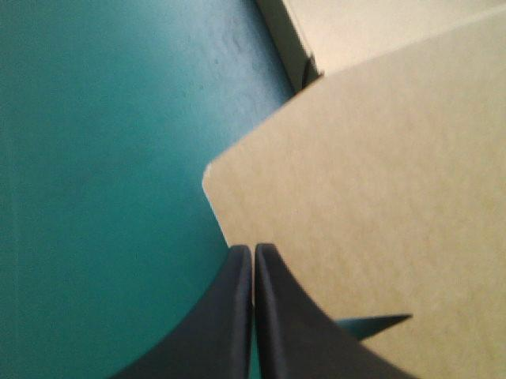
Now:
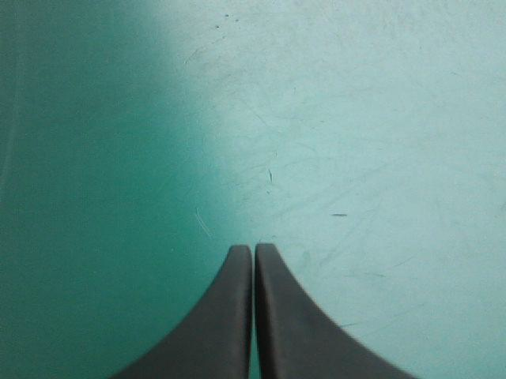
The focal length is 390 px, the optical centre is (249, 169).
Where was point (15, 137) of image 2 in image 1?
[37, 226]
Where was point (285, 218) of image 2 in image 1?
hidden
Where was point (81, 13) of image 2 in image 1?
[69, 104]
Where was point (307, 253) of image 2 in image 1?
hidden
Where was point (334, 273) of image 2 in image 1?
hidden
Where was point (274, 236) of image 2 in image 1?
hidden
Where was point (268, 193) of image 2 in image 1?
hidden
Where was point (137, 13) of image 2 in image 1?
[118, 103]
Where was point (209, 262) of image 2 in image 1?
hidden
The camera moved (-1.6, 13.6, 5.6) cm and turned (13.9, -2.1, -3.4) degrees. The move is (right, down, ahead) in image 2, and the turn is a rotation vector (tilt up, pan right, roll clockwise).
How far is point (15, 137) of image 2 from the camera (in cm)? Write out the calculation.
In image 1: (37, 226)
Lens distortion: small
With the camera's turn undone = (37, 226) rotated by (-13.9, 2.1, 3.4) degrees = (36, 313)
Parallax in y = 313 - 137 = 176 px
Pixels from centre = 313 - 169 = 144 px
Depth = (focal length · move down - pixels from centre · move ahead) / parallax = (390 · 13.6 - 144 · 5.6) / 176 = (5304 - 806.4) / 176 = 4497.6 / 176 = 25.6 cm
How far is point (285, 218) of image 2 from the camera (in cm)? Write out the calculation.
In image 1: hidden, so can't triangulate
Depth by eye ≈ 22.8 cm
